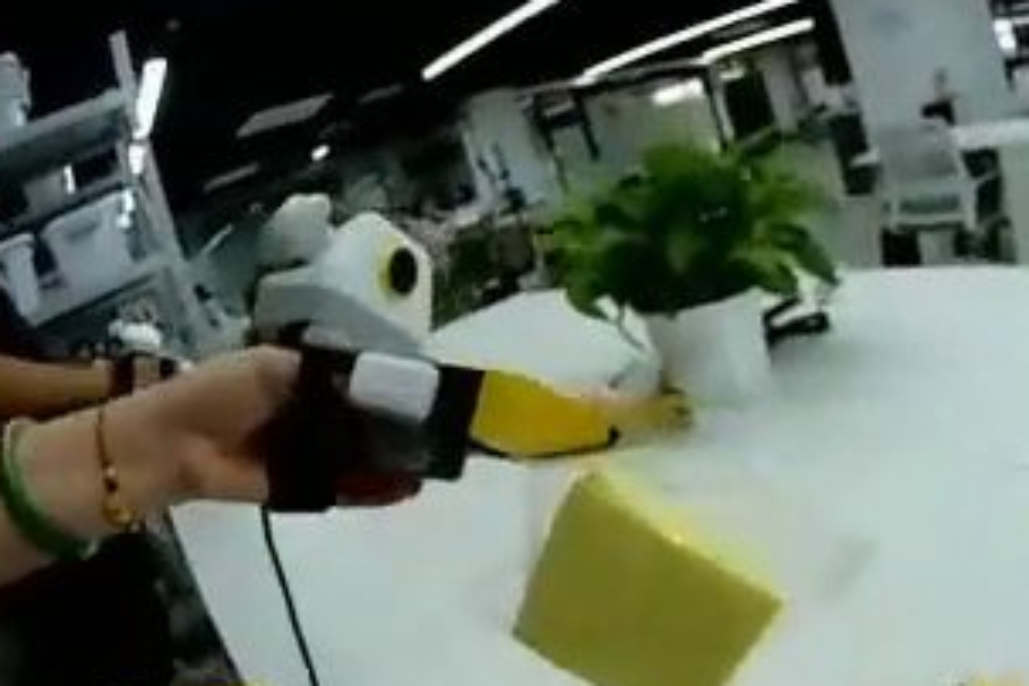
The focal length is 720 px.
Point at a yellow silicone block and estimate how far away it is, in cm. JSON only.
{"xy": [650, 616], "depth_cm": 23.9}
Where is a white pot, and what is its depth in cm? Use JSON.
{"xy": [711, 344], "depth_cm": 84.6}
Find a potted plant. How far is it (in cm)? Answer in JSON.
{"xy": [701, 236], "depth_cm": 79.6}
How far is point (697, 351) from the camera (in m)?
0.85
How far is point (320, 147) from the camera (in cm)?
536.9
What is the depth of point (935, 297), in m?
1.04
